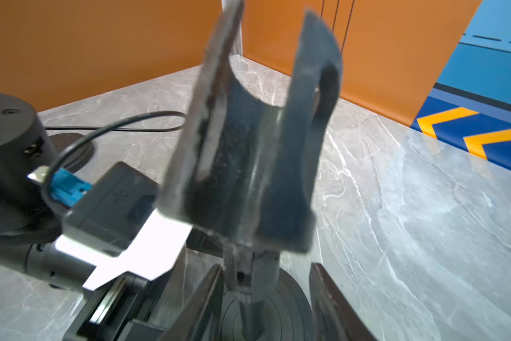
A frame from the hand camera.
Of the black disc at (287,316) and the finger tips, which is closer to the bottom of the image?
the black disc at (287,316)
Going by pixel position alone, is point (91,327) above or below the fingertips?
below
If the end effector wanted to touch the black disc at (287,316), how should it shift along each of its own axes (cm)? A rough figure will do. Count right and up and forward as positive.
(2, -11, 4)
